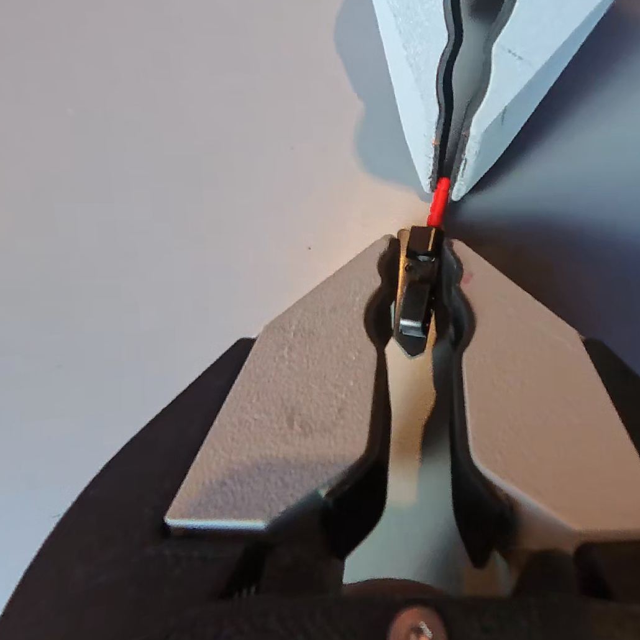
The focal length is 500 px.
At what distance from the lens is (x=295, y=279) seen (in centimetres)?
15.6

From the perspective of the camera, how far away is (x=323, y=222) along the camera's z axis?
0.517ft

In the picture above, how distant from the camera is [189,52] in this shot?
0.568 feet

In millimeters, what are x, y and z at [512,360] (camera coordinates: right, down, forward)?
(35, 7, 85)

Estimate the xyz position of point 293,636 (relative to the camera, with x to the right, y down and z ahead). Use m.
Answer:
(-0.002, 0.031, 0.054)

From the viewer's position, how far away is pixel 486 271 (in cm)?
10.9

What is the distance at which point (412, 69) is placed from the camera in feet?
0.41

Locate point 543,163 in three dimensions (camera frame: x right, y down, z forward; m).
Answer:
(0.075, -0.052, 0.150)

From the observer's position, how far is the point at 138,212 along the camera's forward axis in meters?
0.17

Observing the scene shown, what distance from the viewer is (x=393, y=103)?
16.1 cm

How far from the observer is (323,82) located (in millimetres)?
166

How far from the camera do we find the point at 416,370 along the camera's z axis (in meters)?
0.15
